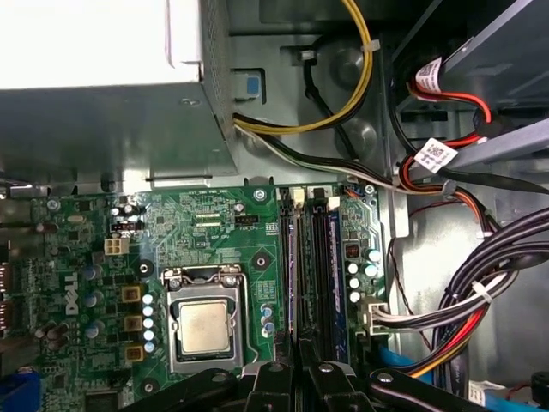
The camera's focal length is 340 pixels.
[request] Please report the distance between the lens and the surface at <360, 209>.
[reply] roughly 8.9 inches
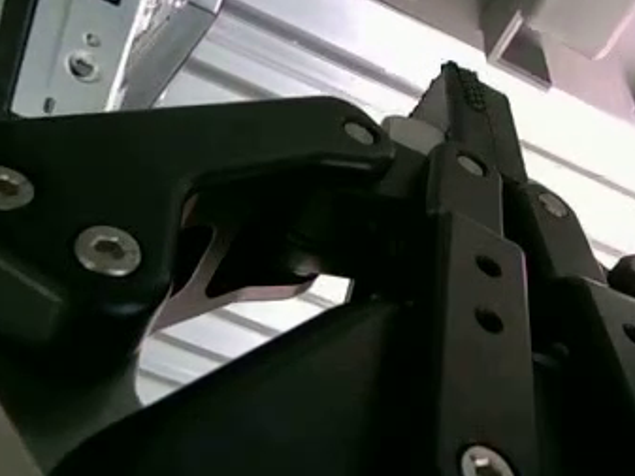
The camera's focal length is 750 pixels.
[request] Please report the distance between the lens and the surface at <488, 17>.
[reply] roughly 13.3 inches
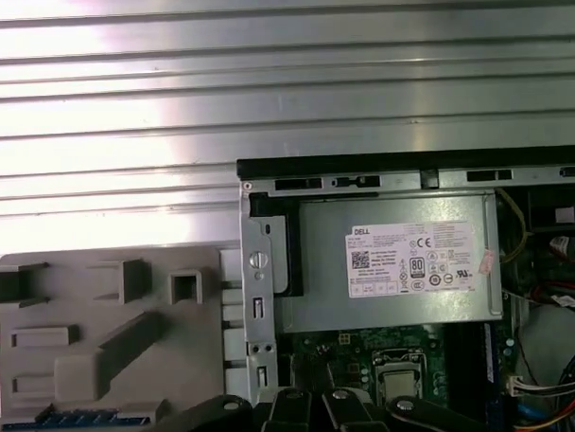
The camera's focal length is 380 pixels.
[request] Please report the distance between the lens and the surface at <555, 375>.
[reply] roughly 14.6 inches
